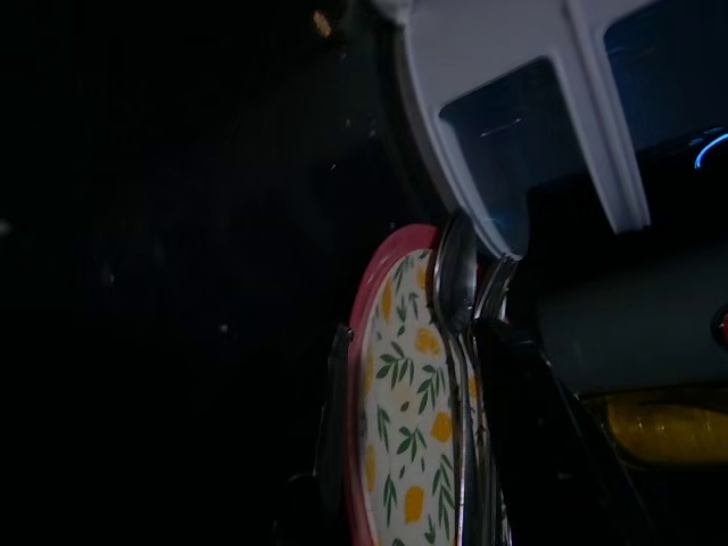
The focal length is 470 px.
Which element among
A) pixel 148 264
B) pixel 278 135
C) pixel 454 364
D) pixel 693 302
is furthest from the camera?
pixel 693 302

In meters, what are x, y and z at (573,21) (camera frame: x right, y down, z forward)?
(0.117, -0.145, 0.262)

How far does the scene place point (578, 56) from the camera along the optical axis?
266 mm

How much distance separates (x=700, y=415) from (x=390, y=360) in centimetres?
46.2

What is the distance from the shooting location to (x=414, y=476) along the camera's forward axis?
0.608 feet

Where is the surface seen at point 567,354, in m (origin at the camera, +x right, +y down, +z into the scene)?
(0.191, 0.078, 0.447)

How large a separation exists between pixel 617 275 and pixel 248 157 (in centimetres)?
40.4

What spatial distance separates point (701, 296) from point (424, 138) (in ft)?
0.935

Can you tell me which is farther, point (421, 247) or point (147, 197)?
point (421, 247)

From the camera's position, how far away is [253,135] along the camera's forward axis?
0.169 m

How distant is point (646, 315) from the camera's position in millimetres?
414

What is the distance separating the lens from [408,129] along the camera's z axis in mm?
287

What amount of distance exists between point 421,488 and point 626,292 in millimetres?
333

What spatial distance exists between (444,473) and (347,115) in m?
0.180

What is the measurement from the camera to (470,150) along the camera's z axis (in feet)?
1.091

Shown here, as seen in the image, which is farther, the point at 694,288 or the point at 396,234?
the point at 694,288

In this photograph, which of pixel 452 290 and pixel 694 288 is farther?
pixel 694 288

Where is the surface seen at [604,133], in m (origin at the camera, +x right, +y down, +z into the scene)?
(0.145, -0.087, 0.283)

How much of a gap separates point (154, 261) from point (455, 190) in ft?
0.732

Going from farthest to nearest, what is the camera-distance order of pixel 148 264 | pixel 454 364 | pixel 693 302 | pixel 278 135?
pixel 693 302 > pixel 454 364 > pixel 278 135 > pixel 148 264

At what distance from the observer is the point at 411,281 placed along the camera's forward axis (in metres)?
0.221

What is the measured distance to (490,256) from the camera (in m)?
0.339

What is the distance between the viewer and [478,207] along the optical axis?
0.329 m
